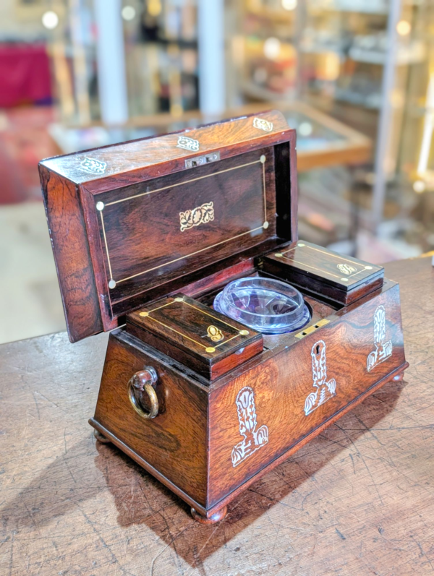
What's the distance to the open lid at [165, 212] from the camera position in cm? Spell it out. Answer: eighty-seven centimetres
Distance, the open lid at [165, 212] to the spot at [388, 478] in cm? Spell it out. Answer: thirty-three centimetres
The glass mixing bowl or the bun foot at [211, 518]: which one is farther away from the camera? Answer: the glass mixing bowl
Which one is deeper in the image, the spot at [244, 238] or the box side panel at [301, 391]? Answer: the spot at [244, 238]
Measure how far the rosewood tea caddy at [173, 325] and the box side panel at [301, 391] are from each other. I need it in cm. Spell it out. Answer: fourteen centimetres
